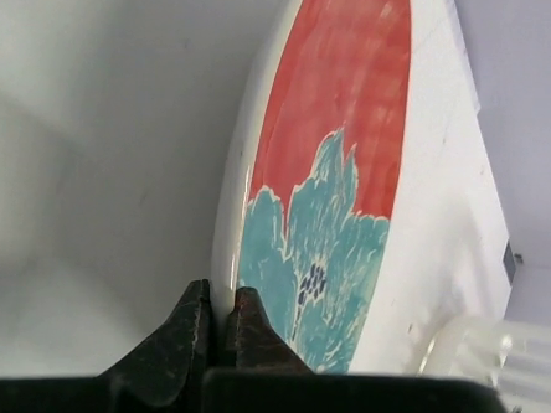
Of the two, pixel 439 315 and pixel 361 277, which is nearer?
pixel 361 277

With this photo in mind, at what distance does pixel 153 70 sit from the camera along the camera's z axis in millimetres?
170

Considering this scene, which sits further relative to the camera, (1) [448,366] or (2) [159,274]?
(1) [448,366]

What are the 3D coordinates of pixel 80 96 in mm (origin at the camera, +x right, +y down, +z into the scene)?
(-60, -34, 148)

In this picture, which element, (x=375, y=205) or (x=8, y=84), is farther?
(x=375, y=205)

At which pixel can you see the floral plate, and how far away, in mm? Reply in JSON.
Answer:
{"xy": [340, 150], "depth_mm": 228}

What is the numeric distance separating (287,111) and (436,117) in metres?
0.258

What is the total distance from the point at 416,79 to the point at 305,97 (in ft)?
0.649

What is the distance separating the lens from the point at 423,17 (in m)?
0.357

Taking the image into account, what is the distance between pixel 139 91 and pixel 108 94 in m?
0.013

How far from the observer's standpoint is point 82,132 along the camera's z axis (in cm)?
15.0

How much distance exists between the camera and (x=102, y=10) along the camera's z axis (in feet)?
0.499

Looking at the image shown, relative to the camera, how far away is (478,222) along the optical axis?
54.6 centimetres

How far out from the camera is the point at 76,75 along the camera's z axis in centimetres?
14.7

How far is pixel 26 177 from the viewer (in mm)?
137

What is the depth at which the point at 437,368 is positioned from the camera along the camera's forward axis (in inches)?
16.87

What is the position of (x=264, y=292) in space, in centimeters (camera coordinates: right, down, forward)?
(-0.4, 3.4, 19.1)

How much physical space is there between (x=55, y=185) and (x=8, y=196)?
0.048ft
